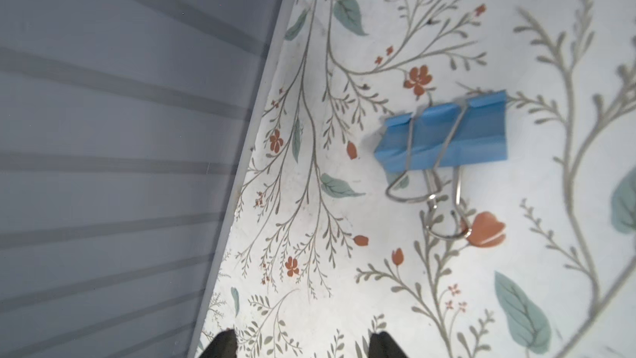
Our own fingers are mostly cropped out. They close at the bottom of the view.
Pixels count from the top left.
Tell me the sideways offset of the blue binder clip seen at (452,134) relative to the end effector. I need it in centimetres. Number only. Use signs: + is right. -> +5.8
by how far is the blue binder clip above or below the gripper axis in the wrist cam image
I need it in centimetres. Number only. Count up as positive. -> +6.3
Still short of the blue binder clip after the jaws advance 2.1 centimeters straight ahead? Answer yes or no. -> Yes
